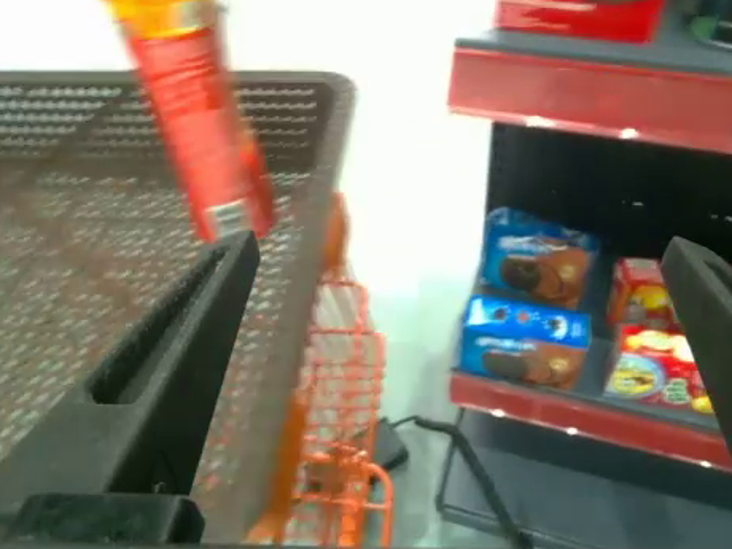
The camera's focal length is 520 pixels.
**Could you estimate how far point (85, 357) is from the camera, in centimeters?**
36.2 cm

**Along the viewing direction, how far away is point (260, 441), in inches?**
9.3 in

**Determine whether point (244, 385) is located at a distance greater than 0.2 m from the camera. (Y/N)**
Y

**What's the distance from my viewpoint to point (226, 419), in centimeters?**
32.0 cm

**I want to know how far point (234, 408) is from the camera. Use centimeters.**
32.3 cm

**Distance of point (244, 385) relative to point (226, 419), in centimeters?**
2.2 cm

